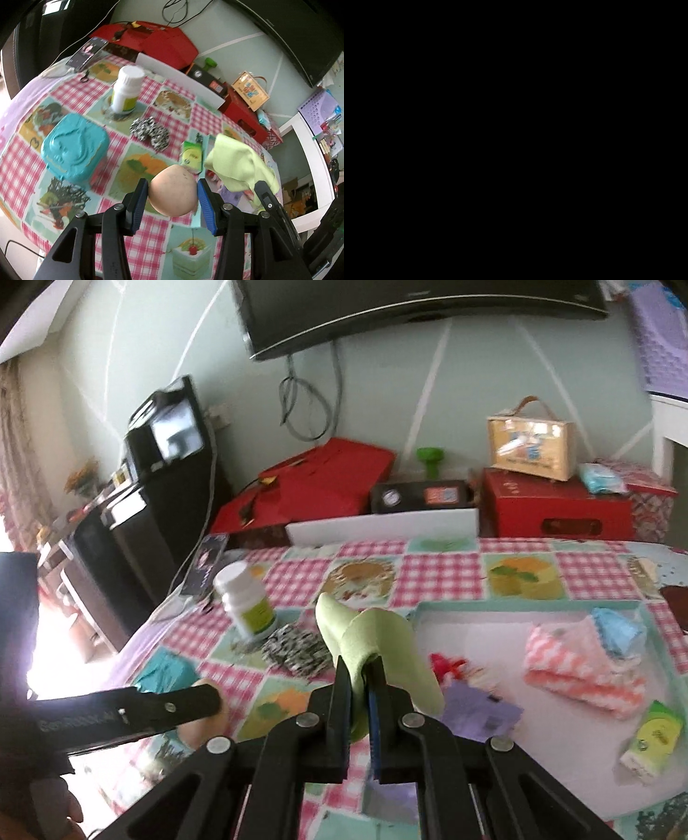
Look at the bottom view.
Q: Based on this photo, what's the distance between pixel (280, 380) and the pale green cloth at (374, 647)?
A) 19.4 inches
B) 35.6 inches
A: B)
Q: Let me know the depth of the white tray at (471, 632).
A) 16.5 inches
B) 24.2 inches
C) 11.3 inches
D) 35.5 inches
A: C)
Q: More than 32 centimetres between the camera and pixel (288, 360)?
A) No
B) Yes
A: B)
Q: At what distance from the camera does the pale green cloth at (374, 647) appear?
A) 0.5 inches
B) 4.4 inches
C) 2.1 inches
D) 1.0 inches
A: B)
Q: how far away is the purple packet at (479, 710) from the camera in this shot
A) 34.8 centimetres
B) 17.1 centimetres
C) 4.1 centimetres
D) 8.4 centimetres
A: B)
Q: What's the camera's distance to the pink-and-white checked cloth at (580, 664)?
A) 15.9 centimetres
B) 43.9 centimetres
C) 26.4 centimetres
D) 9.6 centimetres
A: A)
